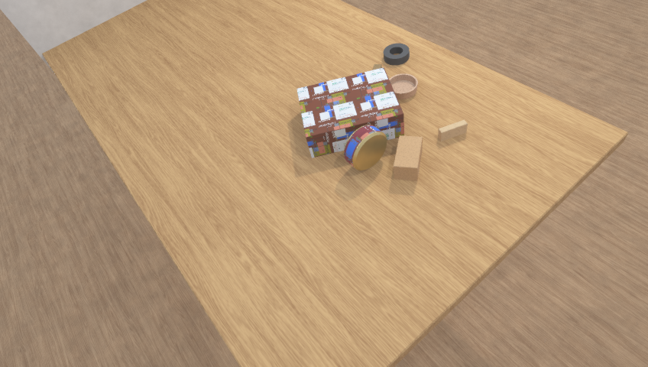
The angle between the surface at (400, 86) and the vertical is 90°.
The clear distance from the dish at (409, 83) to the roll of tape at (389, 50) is 58 millimetres.
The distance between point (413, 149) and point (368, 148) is 83 millimetres.
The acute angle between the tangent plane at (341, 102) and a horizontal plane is 0°.
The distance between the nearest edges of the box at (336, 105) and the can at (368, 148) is 12 millimetres.
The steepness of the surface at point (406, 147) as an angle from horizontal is 0°.
